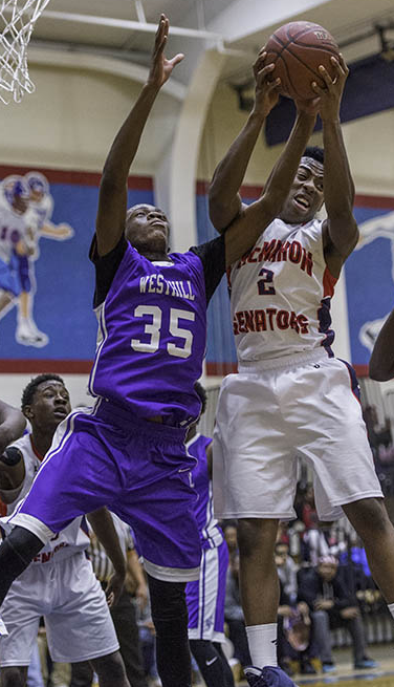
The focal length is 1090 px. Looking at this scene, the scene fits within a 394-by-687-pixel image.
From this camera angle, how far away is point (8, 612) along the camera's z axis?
5.16 meters

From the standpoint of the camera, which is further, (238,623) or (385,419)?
(385,419)

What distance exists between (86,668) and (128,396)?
5.68m

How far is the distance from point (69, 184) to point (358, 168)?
4.25 m

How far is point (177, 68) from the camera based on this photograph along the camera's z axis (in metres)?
13.8

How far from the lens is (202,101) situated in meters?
13.5

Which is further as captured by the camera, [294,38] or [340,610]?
[340,610]

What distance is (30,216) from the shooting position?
13.5 meters

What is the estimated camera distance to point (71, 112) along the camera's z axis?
13.8 meters

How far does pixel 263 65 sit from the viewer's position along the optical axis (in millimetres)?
4553

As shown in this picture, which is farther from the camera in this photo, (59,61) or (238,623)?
(59,61)

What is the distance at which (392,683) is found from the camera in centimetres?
950

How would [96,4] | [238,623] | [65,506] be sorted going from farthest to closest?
[96,4] → [238,623] → [65,506]

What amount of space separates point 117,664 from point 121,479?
4.17ft

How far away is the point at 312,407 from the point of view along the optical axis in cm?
442

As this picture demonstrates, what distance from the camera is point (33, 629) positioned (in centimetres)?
520

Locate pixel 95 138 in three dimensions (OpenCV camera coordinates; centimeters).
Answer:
(-129, -261, 1393)

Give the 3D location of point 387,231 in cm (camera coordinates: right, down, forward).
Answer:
(272, -161, 1562)

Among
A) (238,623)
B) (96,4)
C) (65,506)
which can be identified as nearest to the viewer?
(65,506)

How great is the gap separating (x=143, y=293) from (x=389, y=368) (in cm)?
124

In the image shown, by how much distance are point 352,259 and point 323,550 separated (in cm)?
484

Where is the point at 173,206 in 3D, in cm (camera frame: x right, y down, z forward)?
(-29, -171, 1361)

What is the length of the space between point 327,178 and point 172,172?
937 cm
